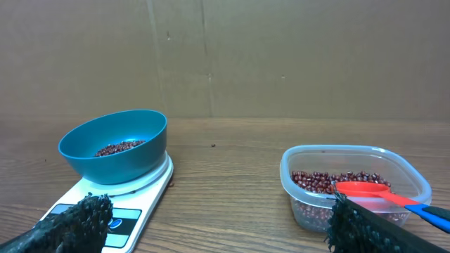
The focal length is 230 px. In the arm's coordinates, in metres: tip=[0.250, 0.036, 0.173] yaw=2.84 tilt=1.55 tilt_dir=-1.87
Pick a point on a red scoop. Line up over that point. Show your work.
Red scoop: pixel (355, 189)
Going straight down, the gripper lands: below the picture
Offset right in the picture ≈ 0.146 m
Offset up in the picture ≈ 0.137 m
Picture right, in the arm's axes = (cos(yaw), sin(yaw)) = (cos(2.84), sin(2.84)) = (-0.955, 0.297)
Picture up, in the arm's axes = (-sin(yaw), cos(yaw)) = (-0.297, -0.955)
Move = offset right × picture right + offset up × picture up = 0.146 × (-0.955, 0.297) + 0.137 × (-0.297, -0.955) = (-0.180, -0.087) m
Target = tip + move = (0.250, 0.036) + (-0.180, -0.087) = (0.070, -0.051) m
Distance to move = √((-0.180)² + (-0.087)²) = 0.200 m
Lined up before moving (within 0.02 m)? 0.200 ≥ 0.02, so no
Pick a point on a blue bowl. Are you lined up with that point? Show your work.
Blue bowl: pixel (135, 125)
Going straight down, the gripper lands: below the picture
Offset right in the picture ≈ -0.185 m
Offset up in the picture ≈ 0.334 m
Picture right, in the arm's axes = (cos(yaw), sin(yaw)) = (cos(2.84), sin(2.84)) = (-0.955, 0.297)
Picture up, in the arm's axes = (-sin(yaw), cos(yaw)) = (-0.297, -0.955)
Move = offset right × picture right + offset up × picture up = -0.185 × (-0.955, 0.297) + 0.334 × (-0.297, -0.955) = (0.077, -0.374) m
Target = tip + move = (0.250, 0.036) + (0.077, -0.374) = (0.327, -0.338) m
Distance to move = √(0.077² + (-0.374)²) = 0.382 m
Lined up (within 0.02 m)? 0.382 ≥ 0.02, so no
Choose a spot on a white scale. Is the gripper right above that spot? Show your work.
White scale: pixel (135, 195)
Going straight down, the gripper lands: below the picture
Offset right in the picture ≈ -0.145 m
Offset up in the picture ≈ 0.190 m
Picture right, in the arm's axes = (cos(yaw), sin(yaw)) = (cos(2.84), sin(2.84)) = (-0.955, 0.297)
Picture up, in the arm's axes = (-sin(yaw), cos(yaw)) = (-0.297, -0.955)
Move = offset right × picture right + offset up × picture up = -0.145 × (-0.955, 0.297) + 0.190 × (-0.297, -0.955) = (0.082, -0.225) m
Target = tip + move = (0.250, 0.036) + (0.082, -0.225) = (0.332, -0.189) m
Distance to move = √(0.082² + (-0.225)²) = 0.239 m
Lined up (within 0.02 m)? 0.239 ≥ 0.02, so no
